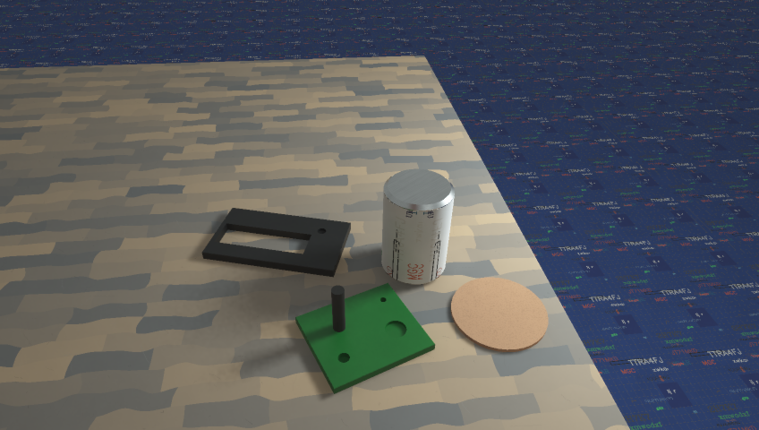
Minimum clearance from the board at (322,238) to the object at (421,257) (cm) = 5
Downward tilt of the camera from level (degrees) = 37
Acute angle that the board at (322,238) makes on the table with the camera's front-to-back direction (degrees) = 81
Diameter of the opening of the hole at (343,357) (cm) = 1
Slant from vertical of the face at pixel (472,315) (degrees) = 90
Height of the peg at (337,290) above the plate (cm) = 5
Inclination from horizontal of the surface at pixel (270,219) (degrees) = 0
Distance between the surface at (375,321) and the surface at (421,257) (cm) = 8
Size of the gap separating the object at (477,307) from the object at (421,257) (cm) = 3
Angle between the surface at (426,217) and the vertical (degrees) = 0
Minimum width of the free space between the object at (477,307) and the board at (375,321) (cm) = 4
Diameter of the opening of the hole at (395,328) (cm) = 2
